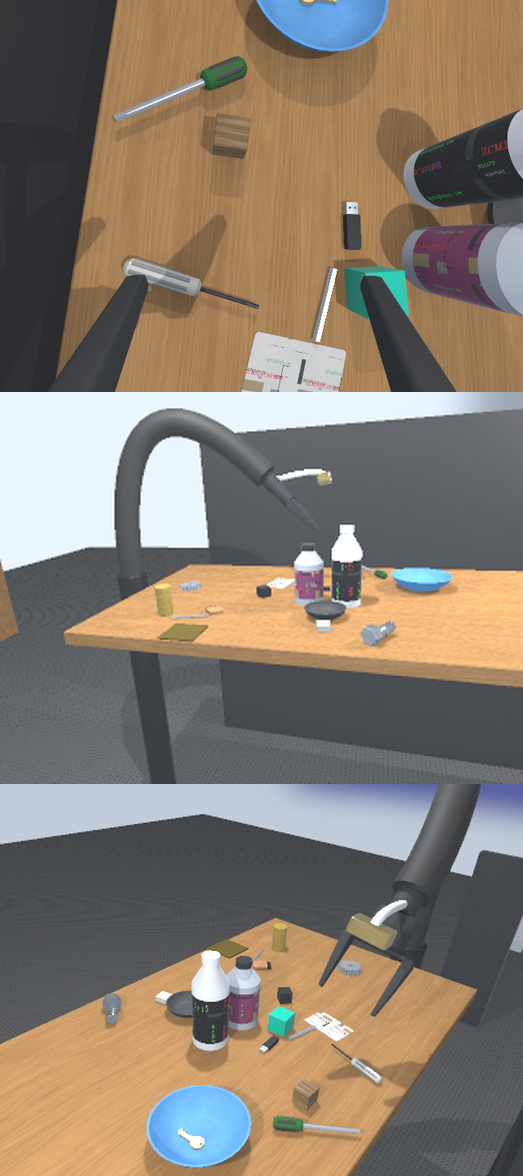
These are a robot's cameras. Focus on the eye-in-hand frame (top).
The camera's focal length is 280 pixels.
distance camera the spot at pixel (87, 89)
About 24.3in.

Please determine how far apart the cube at (389, 277) and the screwdriver at (173, 280) are.
About 6.9in.

What's the straight distance from the bottle at (469, 263) over to the card at (292, 366)?
About 6.4in.

Of the USB stick at (352, 226) and the bottle at (469, 263), which is a longer way from the camera?
The USB stick.

From this vantage point, how far off is the card at (292, 366)?
About 9.6in.

What's the camera's distance to the screwdriver at (173, 280)?
About 8.8in.

Estimate depth: the block at (231, 136).
About 9.2in.

I need to know if the spot at pixel (148, 193) is closer than 6in to the camera.
No.

